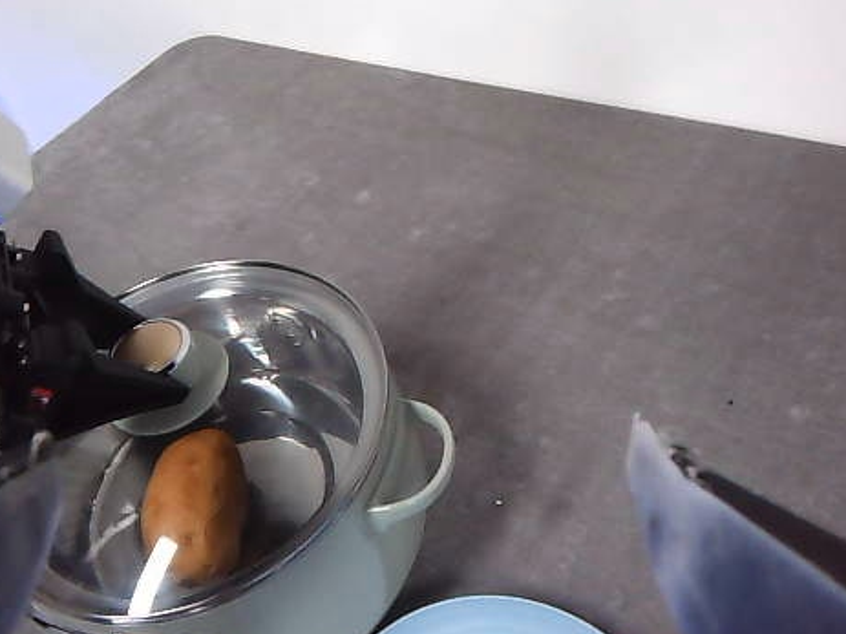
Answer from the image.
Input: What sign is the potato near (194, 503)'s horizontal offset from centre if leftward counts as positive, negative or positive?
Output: Positive
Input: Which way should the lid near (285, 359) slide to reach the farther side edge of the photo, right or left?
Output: Right
